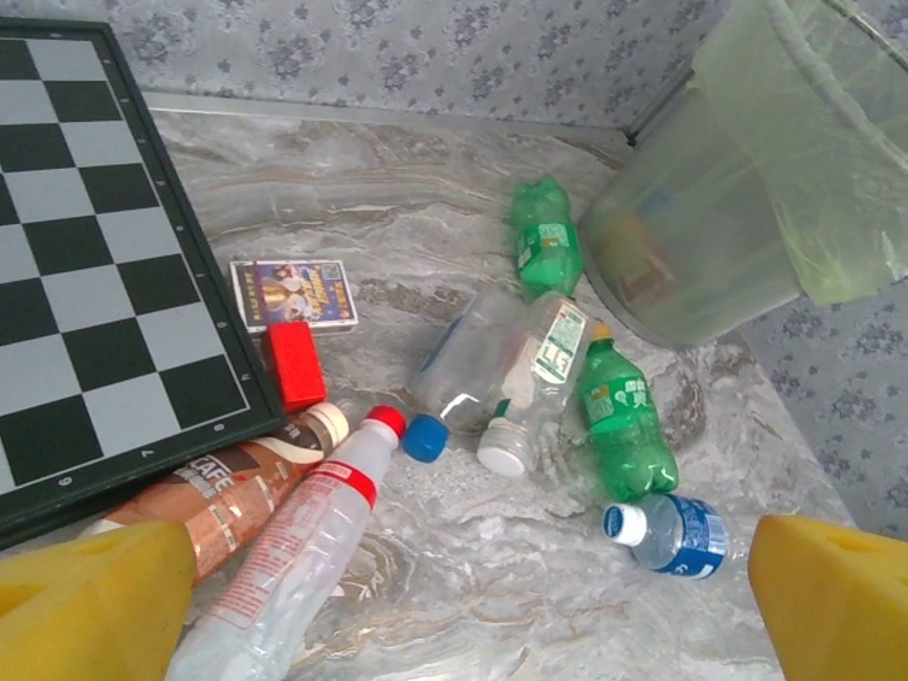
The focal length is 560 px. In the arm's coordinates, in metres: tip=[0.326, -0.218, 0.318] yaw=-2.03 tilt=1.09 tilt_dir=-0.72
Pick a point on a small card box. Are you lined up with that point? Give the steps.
Small card box: at (294, 294)
Where the gripper would land if lowered vertically: (255, 648)
Error right in the picture ≈ -0.015 m (as if seen from straight overhead; perspective puts the point's pixel right of the landing spot)
Error up in the picture ≈ 0.240 m
Picture right, in the arm's axes = (cos(yaw), sin(yaw)) = (cos(-2.03), sin(-2.03)) = (-0.443, -0.896)
Picture up, in the arm's axes = (-sin(yaw), cos(yaw)) = (0.896, -0.443)
Move = error right * picture right + error up * picture up = -0.015 * (-0.443, -0.896) + 0.240 * (0.896, -0.443) = (0.222, -0.093) m
Goal = tip + move = (0.326, -0.218) + (0.222, -0.093) = (0.548, -0.311) m
Length of the move = sqrt(0.222^2 + (-0.093)^2) = 0.241 m
Lined up (within 0.02 m)? 0.241 >= 0.02, so no
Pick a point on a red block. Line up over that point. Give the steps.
Red block: at (295, 362)
Where the gripper would land if lowered vertically: (255, 648)
Error right in the picture ≈ -0.004 m
Error up in the picture ≈ 0.178 m
Picture right, in the arm's axes = (cos(yaw), sin(yaw)) = (cos(-2.03), sin(-2.03)) = (-0.443, -0.896)
Picture up, in the arm's axes = (-sin(yaw), cos(yaw)) = (0.896, -0.443)
Move = error right * picture right + error up * picture up = -0.004 * (-0.443, -0.896) + 0.178 * (0.896, -0.443) = (0.161, -0.075) m
Goal = tip + move = (0.326, -0.218) + (0.161, -0.075) = (0.487, -0.293) m
Length of the move = sqrt(0.161^2 + (-0.075)^2) = 0.178 m
Lined up before the move (within 0.02 m)? 0.178 >= 0.02, so no
